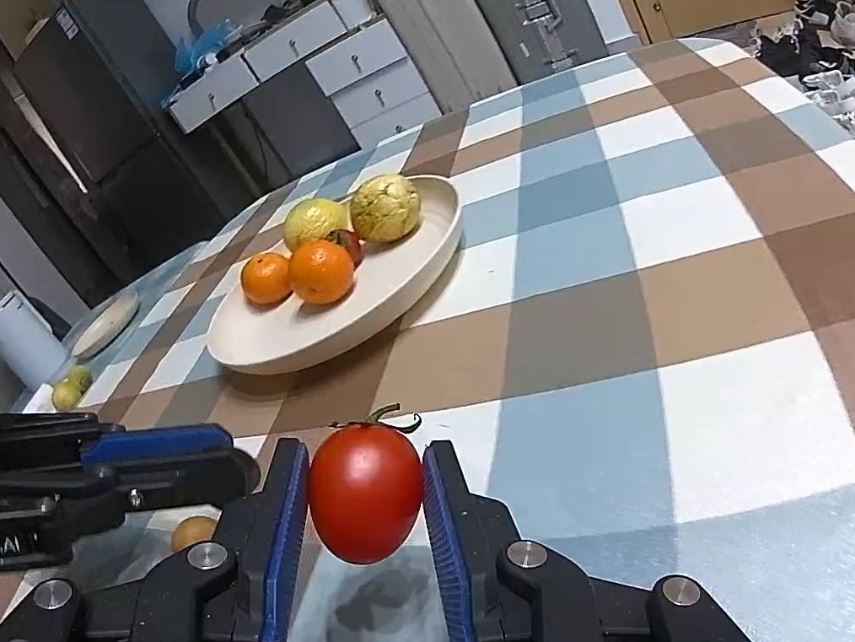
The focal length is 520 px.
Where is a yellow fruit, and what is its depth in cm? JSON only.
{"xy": [388, 206], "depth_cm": 34.3}
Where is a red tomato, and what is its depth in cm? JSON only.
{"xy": [364, 480], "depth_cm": 11.2}
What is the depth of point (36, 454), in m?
0.181
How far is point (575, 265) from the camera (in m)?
0.245
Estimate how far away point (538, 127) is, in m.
0.413
